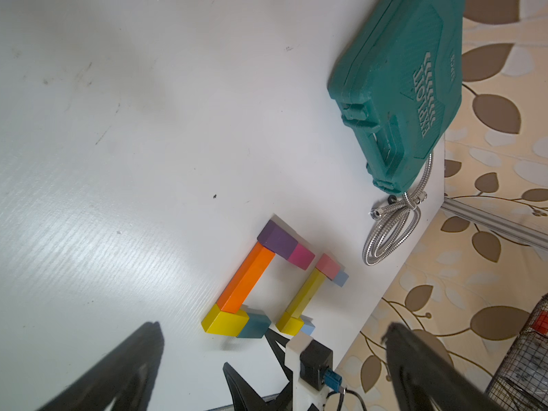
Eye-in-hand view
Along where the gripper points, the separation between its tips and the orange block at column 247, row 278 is 15 cm.
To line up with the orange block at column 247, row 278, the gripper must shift left.
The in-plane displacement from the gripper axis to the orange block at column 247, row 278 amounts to 3 cm left and 12 cm down.
